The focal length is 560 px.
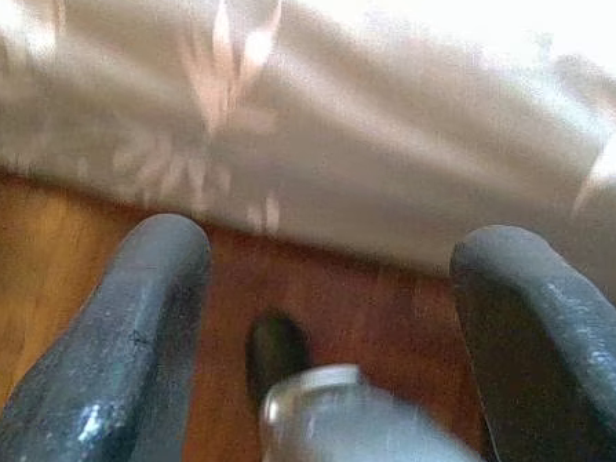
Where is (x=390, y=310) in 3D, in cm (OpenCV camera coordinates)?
(9.8, 9.5, 66.8)

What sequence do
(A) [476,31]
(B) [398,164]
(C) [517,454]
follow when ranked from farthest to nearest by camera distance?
(B) [398,164]
(A) [476,31]
(C) [517,454]

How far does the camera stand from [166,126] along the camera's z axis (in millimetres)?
292

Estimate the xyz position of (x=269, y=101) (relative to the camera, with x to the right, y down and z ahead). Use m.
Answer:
(-0.019, -0.062, 0.264)

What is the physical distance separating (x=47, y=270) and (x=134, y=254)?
2.060 ft

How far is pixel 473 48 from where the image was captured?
0.244 metres

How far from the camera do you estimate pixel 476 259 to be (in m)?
0.095

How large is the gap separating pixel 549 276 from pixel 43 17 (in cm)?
26.0

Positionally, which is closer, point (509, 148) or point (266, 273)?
point (509, 148)

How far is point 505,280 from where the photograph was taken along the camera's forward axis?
0.273 feet

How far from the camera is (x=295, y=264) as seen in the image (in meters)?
0.666

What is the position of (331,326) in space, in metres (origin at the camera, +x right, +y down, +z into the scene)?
(0.027, 0.113, 0.663)

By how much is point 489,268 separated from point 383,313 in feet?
1.925

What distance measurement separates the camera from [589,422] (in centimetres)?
6.2

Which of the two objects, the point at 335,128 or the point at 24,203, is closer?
the point at 335,128

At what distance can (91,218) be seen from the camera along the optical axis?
2.127ft

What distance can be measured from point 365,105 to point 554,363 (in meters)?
0.205

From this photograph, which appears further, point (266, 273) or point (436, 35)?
point (266, 273)

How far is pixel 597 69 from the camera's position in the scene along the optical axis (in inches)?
9.63

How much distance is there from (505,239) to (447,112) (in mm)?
174

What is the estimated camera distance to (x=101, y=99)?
28.0 cm

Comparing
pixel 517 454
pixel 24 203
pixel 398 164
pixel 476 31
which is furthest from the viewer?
pixel 24 203

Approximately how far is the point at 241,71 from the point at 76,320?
207 mm
